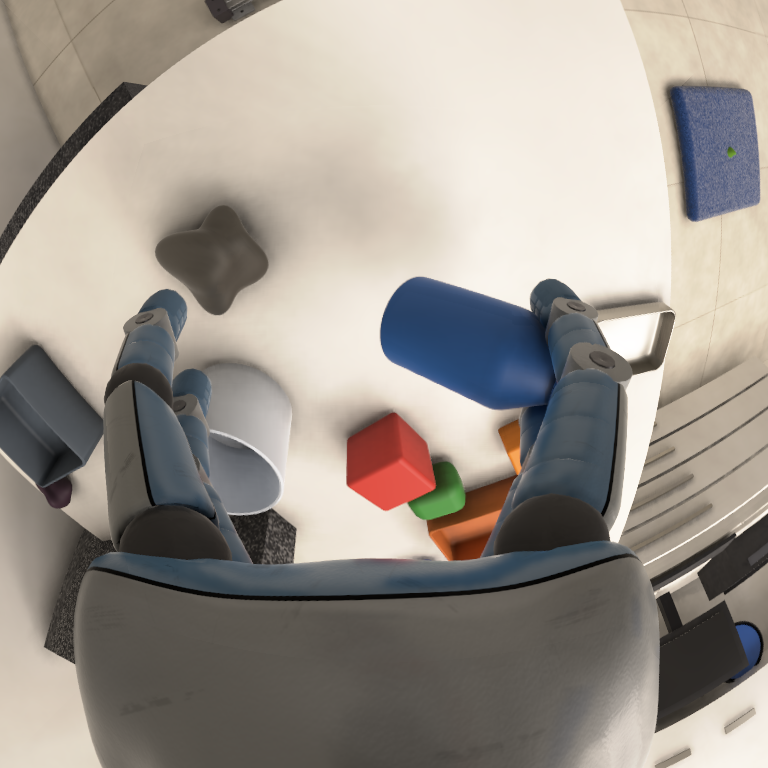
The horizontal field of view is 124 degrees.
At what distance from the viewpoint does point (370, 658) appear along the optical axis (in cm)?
2.4

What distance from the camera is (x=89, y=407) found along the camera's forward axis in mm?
245

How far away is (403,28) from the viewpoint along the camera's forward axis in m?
0.117

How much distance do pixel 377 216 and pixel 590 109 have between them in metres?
0.151

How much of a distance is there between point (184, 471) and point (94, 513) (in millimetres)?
520

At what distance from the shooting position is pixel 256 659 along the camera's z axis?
24mm

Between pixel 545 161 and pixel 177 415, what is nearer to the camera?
pixel 177 415

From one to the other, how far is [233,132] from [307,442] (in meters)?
0.233

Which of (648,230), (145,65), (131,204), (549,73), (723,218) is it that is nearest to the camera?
(549,73)

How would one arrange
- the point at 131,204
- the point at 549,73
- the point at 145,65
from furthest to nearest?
the point at 145,65 → the point at 131,204 → the point at 549,73

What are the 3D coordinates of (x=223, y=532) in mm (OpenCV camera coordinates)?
(-42, 39, 81)

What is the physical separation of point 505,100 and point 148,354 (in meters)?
0.205

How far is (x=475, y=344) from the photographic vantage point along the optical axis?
0.374ft

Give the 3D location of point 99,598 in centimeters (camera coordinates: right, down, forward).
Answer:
(-3.2, 2.4, 2.5)

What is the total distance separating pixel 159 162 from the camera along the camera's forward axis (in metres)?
0.148

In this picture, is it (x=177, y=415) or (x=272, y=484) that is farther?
(x=272, y=484)

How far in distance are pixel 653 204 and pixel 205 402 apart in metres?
0.295

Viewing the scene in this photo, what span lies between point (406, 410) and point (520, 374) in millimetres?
167

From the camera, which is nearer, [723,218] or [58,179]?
[58,179]

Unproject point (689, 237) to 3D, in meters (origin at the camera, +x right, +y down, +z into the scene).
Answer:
(1.108, -0.531, 0.870)

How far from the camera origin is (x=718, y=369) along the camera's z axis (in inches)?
49.95

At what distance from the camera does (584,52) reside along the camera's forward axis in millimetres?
117

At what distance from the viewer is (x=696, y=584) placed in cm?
134.5
